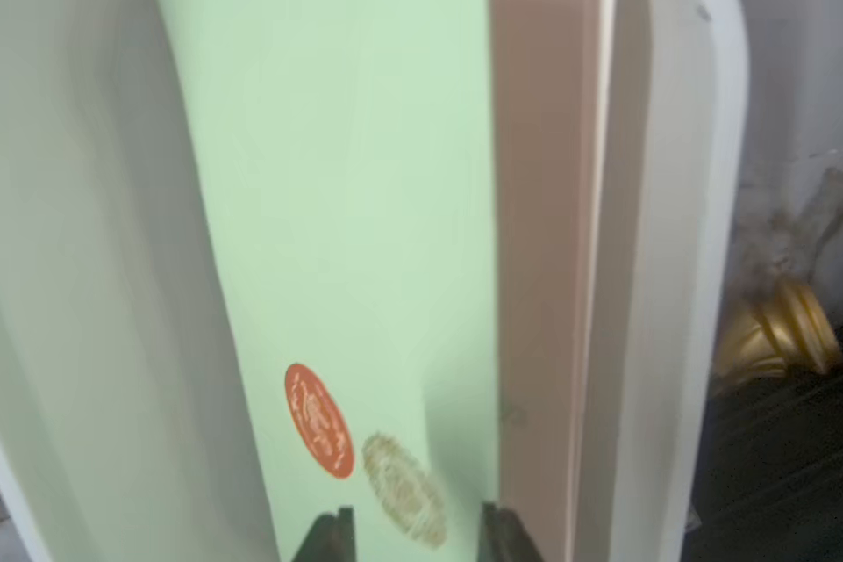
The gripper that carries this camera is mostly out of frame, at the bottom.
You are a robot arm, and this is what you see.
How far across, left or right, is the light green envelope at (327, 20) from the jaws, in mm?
17 mm to the left
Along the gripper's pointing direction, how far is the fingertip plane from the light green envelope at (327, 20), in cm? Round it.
4 cm
